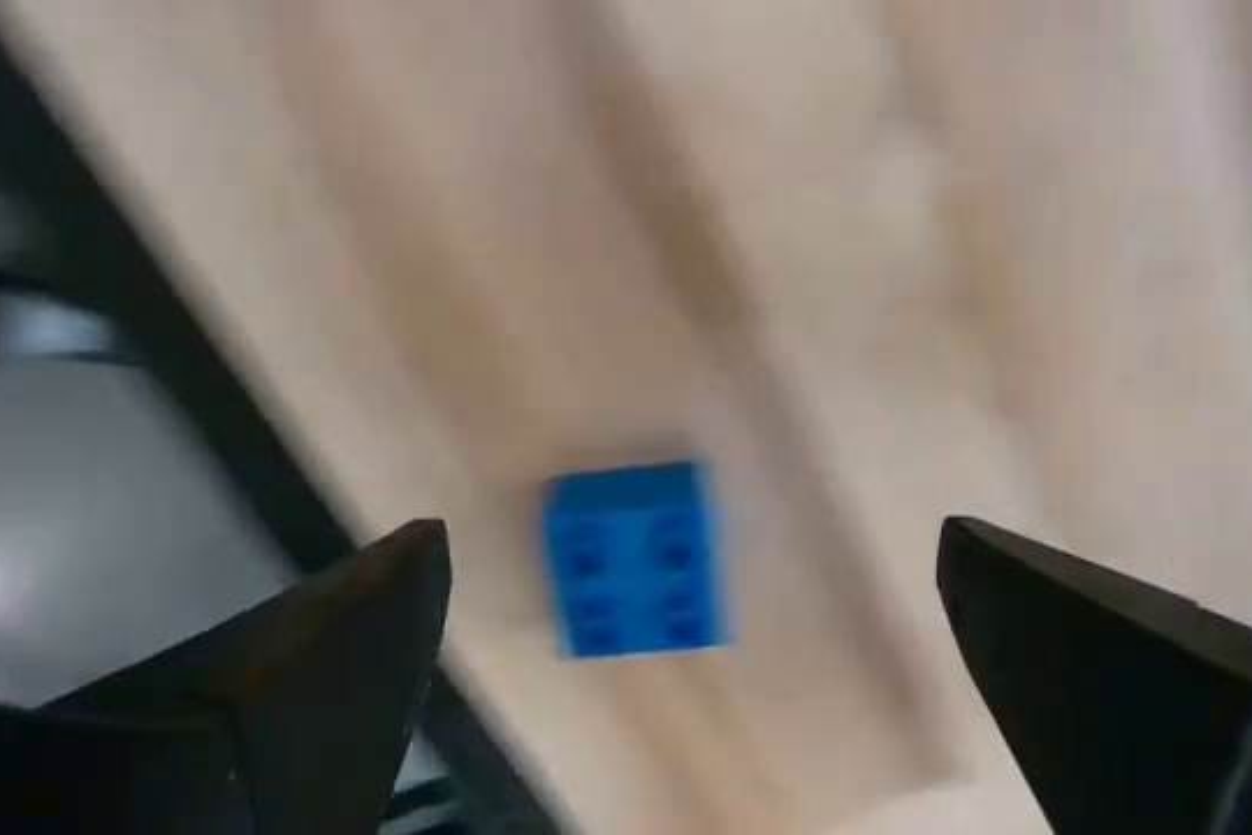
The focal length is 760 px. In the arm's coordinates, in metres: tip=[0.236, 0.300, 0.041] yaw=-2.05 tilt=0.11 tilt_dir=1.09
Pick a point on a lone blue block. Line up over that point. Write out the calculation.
Lone blue block: pixel (634, 557)
Going straight down, the gripper lands at: (708, 429)
Error right in the picture ~ -0.013 m
Error up in the picture ~ -0.018 m
Picture right, in the arm's axes = (cos(yaw), sin(yaw)) = (cos(-2.05), sin(-2.05)) = (-0.461, -0.887)
Picture up, in the arm's axes = (-sin(yaw), cos(yaw)) = (0.887, -0.461)
Move = error right * picture right + error up * picture up = -0.013 * (-0.461, -0.887) + (-0.018) * (0.887, -0.461) = (-0.010, 0.020) m
Goal = tip + move = (0.236, 0.300) + (-0.010, 0.020) = (0.226, 0.320) m
Distance to move = sqrt((-0.010)**2 + 0.020**2) = 0.022 m
Lined up before the move (within 0.02 m)? 0.022 >= 0.02, so no
